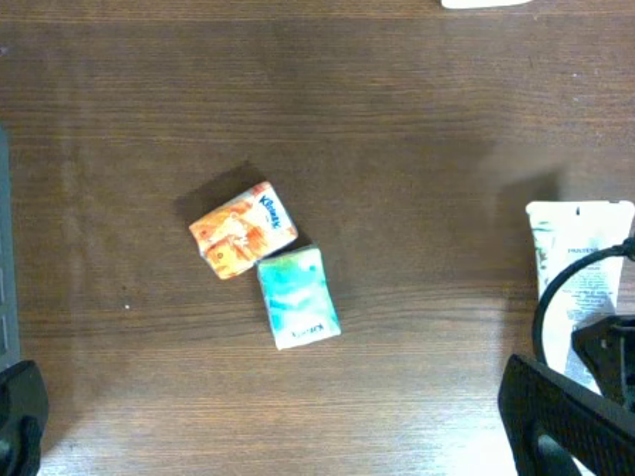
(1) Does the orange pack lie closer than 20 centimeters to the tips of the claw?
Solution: No.
